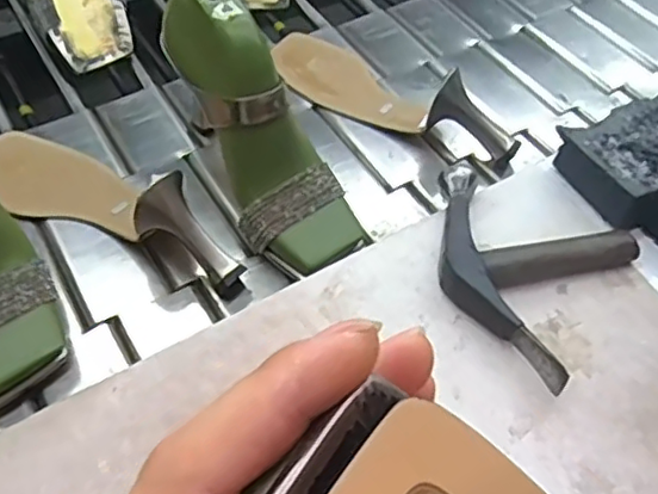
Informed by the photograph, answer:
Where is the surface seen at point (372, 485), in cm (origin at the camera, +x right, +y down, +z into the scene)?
(0.8, 4.6, 13.5)

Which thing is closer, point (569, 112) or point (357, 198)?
point (357, 198)

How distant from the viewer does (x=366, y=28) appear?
72.2 cm

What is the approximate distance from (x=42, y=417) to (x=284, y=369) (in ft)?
1.000

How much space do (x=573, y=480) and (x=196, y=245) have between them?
28.7 cm

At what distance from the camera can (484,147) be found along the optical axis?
59.8cm

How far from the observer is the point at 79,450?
1.248 feet

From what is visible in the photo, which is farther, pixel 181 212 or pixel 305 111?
pixel 305 111

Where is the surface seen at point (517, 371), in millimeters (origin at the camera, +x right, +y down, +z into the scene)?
(112, 74, 416)

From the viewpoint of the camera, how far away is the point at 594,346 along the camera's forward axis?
1.406 ft

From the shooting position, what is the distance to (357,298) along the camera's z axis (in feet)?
1.477

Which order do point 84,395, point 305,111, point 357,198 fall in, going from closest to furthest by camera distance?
point 84,395 → point 357,198 → point 305,111

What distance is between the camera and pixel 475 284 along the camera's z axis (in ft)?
1.393

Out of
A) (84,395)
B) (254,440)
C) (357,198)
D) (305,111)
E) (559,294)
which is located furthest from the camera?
(305,111)

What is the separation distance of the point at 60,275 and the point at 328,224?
0.200 m

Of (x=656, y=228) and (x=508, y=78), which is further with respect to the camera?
(x=508, y=78)

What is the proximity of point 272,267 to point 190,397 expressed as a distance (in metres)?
0.150

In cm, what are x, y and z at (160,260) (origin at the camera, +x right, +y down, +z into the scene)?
(-12.6, 1.0, 53.4)

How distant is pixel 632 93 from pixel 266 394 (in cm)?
64.4

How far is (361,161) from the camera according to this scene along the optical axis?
0.606 m

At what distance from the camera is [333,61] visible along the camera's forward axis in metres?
0.685

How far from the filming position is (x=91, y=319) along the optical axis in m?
0.503

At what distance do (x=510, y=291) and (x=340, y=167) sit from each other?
21.1cm
